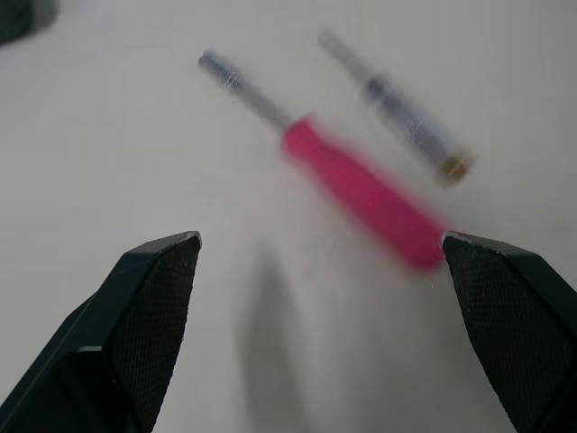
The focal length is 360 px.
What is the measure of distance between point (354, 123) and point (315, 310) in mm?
98

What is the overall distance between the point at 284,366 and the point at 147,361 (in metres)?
0.070

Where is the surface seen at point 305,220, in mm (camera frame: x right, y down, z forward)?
(6, 2, 152)

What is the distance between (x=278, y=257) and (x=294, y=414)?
5.7 cm

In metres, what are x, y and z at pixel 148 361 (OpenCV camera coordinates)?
(-0.027, 0.027, 0.066)

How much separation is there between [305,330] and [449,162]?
10.3 cm

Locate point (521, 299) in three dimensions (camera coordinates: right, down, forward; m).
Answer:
(0.044, 0.016, 0.067)

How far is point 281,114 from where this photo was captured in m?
0.184

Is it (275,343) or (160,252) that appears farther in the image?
(275,343)

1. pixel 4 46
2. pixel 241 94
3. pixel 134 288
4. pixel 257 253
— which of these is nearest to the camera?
pixel 134 288

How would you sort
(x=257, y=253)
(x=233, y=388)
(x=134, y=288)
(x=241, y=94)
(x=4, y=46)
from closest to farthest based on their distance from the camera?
(x=134, y=288), (x=233, y=388), (x=257, y=253), (x=241, y=94), (x=4, y=46)

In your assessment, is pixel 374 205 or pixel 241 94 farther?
pixel 241 94

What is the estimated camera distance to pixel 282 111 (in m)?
0.185

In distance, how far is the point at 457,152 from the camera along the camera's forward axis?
168 millimetres

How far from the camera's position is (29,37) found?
0.248 m

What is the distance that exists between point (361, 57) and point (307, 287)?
143 millimetres

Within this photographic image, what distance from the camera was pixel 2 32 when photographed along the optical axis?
0.243 m

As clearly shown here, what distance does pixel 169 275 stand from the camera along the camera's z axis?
3.06 inches

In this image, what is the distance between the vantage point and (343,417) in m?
0.115

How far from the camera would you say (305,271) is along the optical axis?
5.58 inches

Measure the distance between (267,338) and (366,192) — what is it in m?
0.068

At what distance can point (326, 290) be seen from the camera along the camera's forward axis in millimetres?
138
